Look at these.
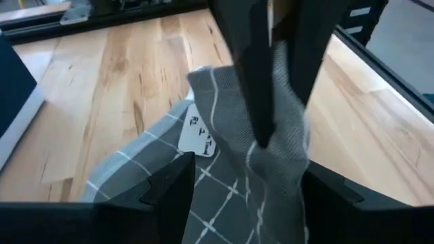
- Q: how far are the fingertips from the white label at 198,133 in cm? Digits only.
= 12.4
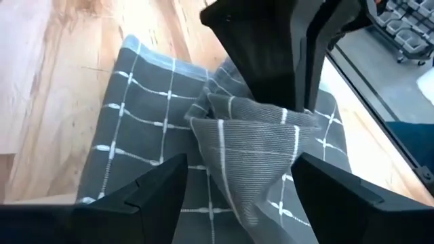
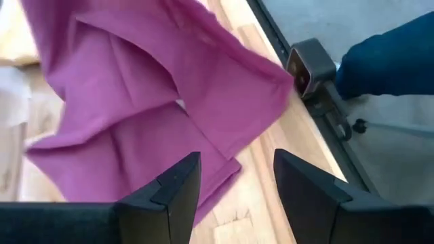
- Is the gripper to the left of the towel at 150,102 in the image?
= no
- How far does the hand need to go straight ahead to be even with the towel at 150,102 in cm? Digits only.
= 15.6
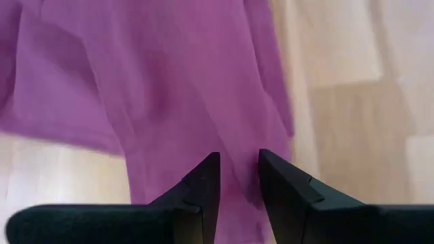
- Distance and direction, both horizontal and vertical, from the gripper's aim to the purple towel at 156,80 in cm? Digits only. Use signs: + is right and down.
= -5.5, -3.1
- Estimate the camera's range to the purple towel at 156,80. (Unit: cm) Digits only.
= 15.5
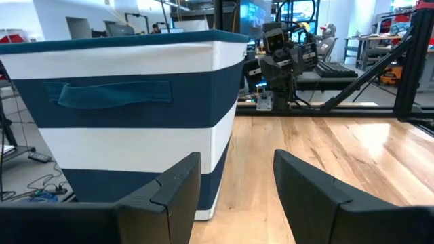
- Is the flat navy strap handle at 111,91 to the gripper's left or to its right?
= left
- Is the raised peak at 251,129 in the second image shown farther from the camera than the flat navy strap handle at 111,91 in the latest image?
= no
